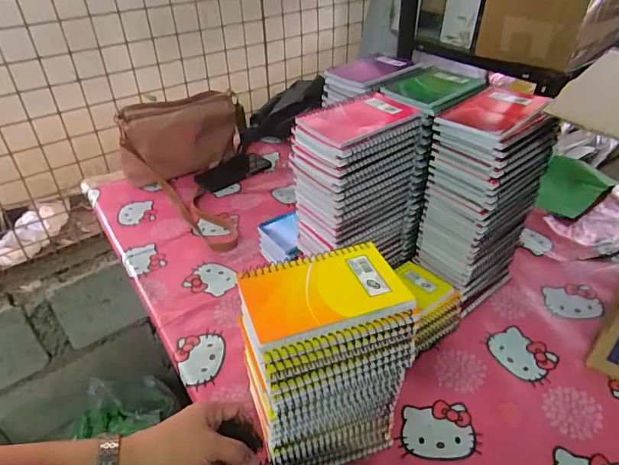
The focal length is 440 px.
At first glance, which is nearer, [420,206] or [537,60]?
[420,206]

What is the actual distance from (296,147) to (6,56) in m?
0.624

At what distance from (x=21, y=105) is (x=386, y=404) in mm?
847

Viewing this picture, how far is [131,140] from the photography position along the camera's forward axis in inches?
33.78

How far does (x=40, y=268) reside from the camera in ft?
3.320

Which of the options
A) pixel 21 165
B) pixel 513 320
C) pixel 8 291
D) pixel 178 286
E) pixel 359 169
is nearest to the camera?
pixel 359 169

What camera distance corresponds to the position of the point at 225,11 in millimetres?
990

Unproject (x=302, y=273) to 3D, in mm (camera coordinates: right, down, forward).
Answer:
(-6, 36, 389)

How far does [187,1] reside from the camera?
92.5 cm

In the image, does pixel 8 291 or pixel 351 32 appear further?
pixel 351 32

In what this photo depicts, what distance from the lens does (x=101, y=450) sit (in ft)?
1.202

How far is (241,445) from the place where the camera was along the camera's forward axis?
1.369ft

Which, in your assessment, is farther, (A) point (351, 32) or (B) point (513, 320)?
(A) point (351, 32)

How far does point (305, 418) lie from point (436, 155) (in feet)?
1.126

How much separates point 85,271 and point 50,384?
0.954 ft

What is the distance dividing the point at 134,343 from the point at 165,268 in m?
0.552

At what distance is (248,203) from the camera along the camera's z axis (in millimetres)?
875

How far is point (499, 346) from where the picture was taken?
59.0cm

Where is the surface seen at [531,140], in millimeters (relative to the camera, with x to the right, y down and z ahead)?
(255, -106, 504)

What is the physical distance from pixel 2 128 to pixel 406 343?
859 mm

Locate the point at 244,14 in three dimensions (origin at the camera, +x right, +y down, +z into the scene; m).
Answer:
(-0.152, -0.506, 1.022)

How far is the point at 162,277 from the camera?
28.22 inches

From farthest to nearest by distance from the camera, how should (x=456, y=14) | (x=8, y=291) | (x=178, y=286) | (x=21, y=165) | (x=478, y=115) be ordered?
1. (x=456, y=14)
2. (x=8, y=291)
3. (x=21, y=165)
4. (x=178, y=286)
5. (x=478, y=115)
